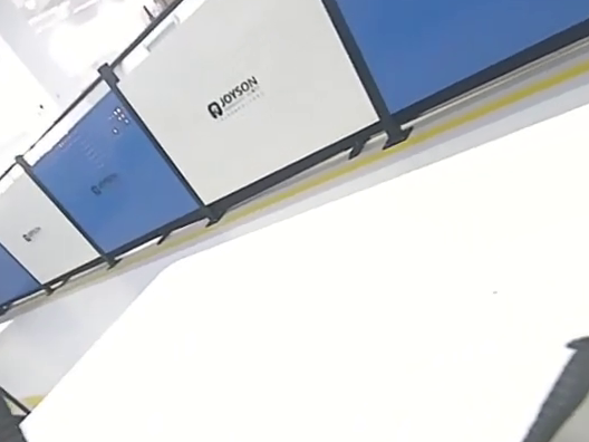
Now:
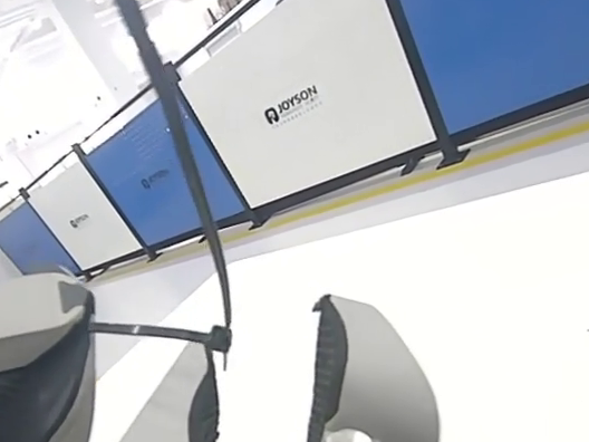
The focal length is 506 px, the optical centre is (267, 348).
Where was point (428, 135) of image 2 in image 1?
[371, 116]
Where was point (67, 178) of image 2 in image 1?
[14, 191]
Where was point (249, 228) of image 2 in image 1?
[205, 225]
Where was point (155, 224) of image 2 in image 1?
[111, 230]
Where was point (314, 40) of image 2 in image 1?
[248, 30]
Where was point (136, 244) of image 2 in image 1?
[94, 253]
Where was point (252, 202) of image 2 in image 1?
[206, 199]
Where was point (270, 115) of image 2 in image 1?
[213, 109]
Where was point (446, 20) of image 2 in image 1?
[376, 0]
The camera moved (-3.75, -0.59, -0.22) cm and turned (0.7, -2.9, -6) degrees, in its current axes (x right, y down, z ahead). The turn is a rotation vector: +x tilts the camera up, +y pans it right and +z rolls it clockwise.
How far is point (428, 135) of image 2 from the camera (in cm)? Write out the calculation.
Match in image 1: (371, 116)
Lens distortion: small
Without the rotation = (371, 116) rotated by (-0.7, 2.9, 6) degrees = (421, 134)
Shift in x = 421 - 428 = -7 px, too small to triangulate
Depth ~ 241.1 cm
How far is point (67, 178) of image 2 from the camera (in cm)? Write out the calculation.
Match in image 1: (14, 191)
Lens distortion: too large to triangulate
Depth ~ 386.7 cm
